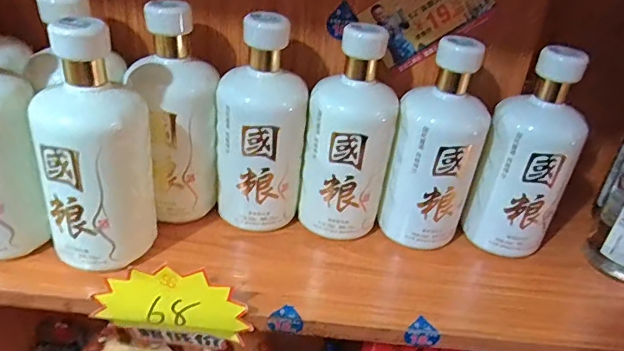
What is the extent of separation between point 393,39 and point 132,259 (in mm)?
302

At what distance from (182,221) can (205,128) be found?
9.8cm

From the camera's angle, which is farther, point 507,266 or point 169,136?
point 507,266

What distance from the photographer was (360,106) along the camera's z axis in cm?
41.8

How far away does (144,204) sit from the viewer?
1.373 feet

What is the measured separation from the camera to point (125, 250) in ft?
1.331

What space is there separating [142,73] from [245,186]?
130 millimetres

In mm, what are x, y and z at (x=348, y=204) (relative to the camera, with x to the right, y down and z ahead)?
(34, 26, 448)

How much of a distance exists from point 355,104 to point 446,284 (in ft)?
0.596

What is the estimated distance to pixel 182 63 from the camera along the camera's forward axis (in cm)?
42.0

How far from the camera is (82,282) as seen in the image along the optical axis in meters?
0.399

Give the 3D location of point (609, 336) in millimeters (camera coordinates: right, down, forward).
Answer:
(252, 136, 404)

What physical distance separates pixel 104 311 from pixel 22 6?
274 millimetres

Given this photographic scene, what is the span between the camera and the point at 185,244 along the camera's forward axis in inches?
17.69

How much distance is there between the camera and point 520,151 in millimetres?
418

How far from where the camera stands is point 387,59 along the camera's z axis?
0.460m

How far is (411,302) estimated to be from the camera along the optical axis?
1.361ft

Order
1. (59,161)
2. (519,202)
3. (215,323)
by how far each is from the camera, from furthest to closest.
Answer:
(519,202)
(215,323)
(59,161)

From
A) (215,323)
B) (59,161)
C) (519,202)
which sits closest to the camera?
(59,161)

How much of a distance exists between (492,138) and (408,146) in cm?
8.0

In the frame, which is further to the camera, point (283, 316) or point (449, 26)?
point (449, 26)

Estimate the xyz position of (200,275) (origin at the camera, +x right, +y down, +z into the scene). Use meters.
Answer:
(-0.084, 0.076, 0.368)

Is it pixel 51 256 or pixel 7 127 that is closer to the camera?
pixel 7 127
